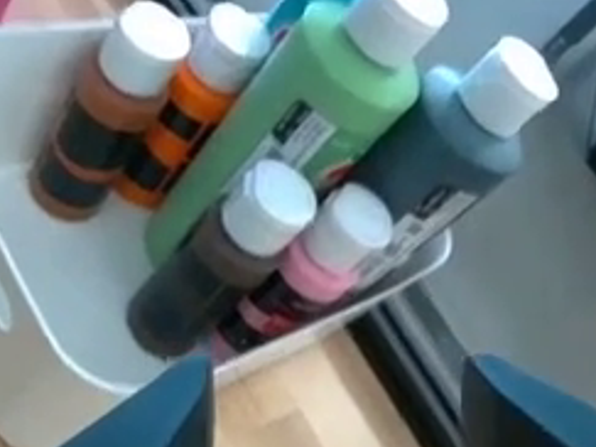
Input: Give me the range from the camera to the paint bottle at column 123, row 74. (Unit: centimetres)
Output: 28.5 centimetres
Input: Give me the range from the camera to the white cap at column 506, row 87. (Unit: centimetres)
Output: 27.1 centimetres
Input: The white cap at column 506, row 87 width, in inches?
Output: 1.3 inches
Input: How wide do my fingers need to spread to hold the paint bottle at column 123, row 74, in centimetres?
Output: 2.9 centimetres
